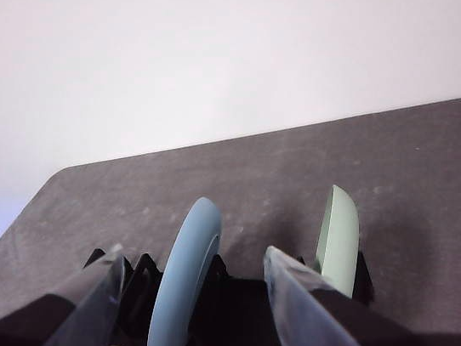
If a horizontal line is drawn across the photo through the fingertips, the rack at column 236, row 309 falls below it.
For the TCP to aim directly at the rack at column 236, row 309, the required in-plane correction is 2.1 inches right and 10.3 inches down.
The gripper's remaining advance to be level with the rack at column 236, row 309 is 11.6 inches.
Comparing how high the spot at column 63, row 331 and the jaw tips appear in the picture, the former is lower.
